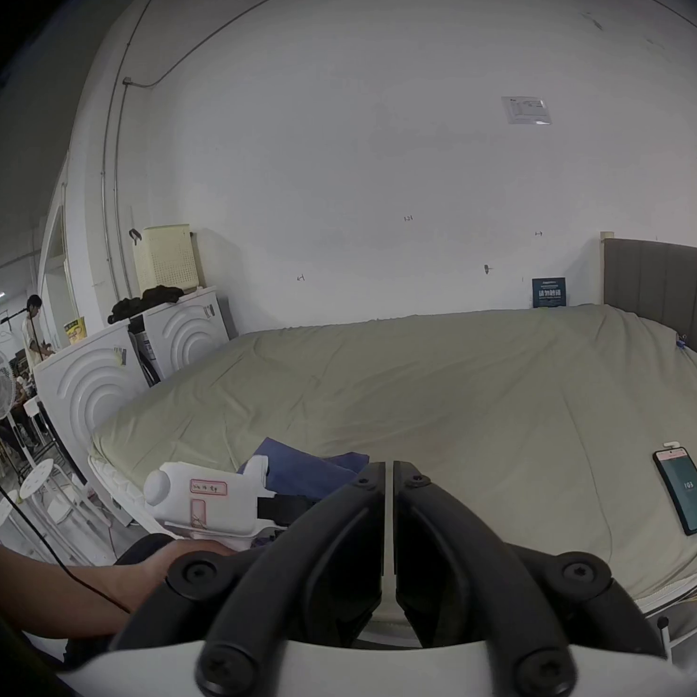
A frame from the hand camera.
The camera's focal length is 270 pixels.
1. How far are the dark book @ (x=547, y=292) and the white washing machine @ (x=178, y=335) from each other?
Close to 1935 mm.
